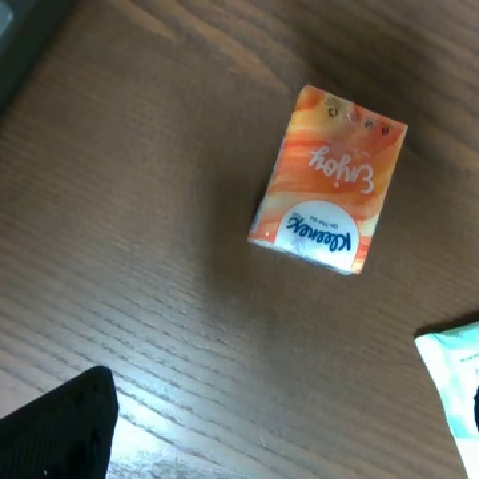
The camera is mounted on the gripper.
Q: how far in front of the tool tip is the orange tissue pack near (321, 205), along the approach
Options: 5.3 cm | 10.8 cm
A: 10.8 cm
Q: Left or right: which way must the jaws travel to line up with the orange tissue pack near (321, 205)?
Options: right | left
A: right
